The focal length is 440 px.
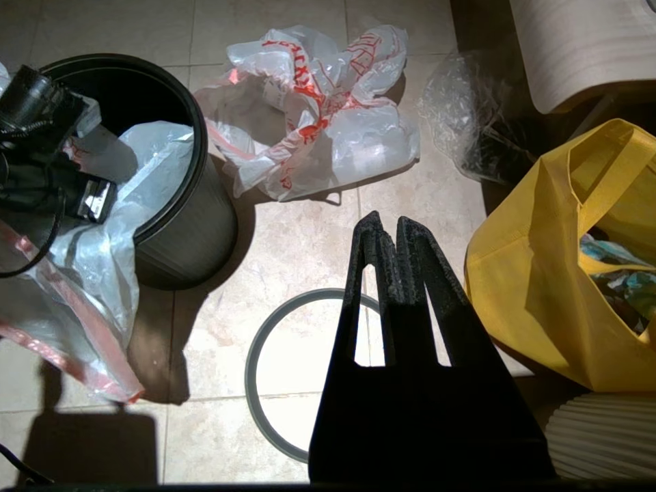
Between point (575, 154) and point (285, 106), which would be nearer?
point (575, 154)

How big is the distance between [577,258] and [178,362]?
1.872 feet

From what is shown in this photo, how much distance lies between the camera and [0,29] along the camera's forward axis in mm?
891

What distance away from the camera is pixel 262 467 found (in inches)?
24.78

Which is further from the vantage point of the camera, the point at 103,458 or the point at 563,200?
the point at 103,458

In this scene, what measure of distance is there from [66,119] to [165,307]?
0.40 meters

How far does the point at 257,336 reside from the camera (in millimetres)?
687

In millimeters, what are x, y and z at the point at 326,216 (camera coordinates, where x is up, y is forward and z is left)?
(49, 746, 2)

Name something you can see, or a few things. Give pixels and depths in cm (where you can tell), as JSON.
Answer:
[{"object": "bin", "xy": [194, 225], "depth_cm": 54.8}, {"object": "clear crinkly wrap", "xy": [460, 116]}, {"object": "yellow bag", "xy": [536, 273], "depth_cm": 53.6}]

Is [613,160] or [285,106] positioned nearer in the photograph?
[613,160]

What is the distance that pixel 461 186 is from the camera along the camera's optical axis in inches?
29.53

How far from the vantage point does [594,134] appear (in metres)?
0.38

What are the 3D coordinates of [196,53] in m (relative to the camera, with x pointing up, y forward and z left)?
(0.364, 0.846, 0.247)

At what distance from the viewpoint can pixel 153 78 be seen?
21.04 inches

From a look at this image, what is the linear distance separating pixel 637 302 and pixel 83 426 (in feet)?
2.52

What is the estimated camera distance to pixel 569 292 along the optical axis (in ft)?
1.54

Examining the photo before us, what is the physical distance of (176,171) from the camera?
51.5cm

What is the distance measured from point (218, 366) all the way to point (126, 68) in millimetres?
426
